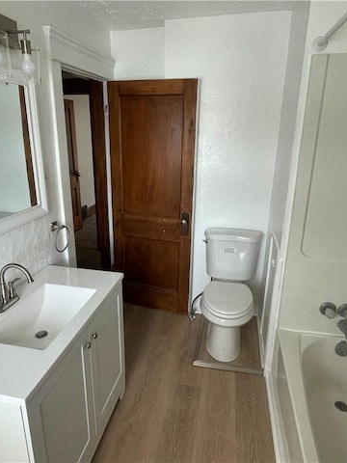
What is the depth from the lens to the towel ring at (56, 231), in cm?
191.8
